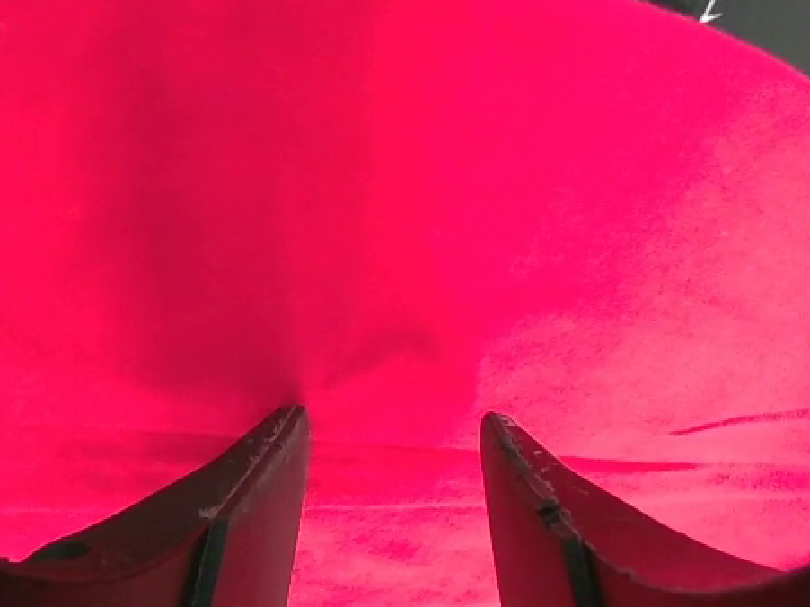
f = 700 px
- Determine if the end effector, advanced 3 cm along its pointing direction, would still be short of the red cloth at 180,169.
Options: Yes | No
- No
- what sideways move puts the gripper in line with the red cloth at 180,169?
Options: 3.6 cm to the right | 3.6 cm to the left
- 3.6 cm to the left
